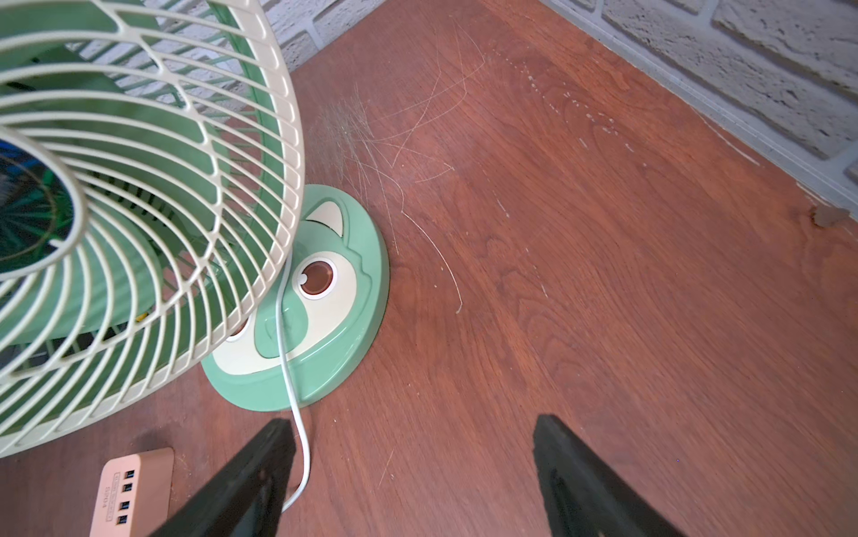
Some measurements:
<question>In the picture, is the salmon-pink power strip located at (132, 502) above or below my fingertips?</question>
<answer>below</answer>
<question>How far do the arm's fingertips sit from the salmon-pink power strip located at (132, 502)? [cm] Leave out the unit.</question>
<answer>33.5</answer>
